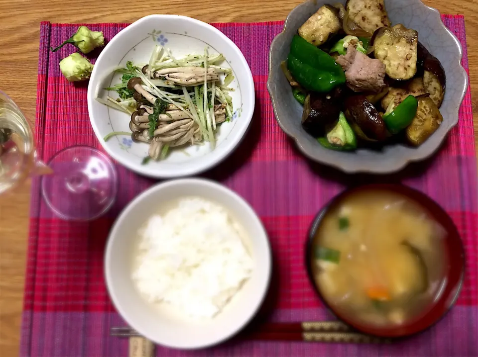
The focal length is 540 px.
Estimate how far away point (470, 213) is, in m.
0.433
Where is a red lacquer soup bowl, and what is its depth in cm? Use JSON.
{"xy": [448, 266], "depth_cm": 39.5}
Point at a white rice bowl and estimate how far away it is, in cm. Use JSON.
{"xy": [166, 312], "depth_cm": 41.2}
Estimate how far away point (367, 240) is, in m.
0.405
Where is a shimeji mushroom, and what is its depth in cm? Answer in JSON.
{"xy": [184, 74], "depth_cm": 43.3}
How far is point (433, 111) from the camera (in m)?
0.402
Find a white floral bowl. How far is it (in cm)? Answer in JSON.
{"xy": [180, 46], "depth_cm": 44.9}
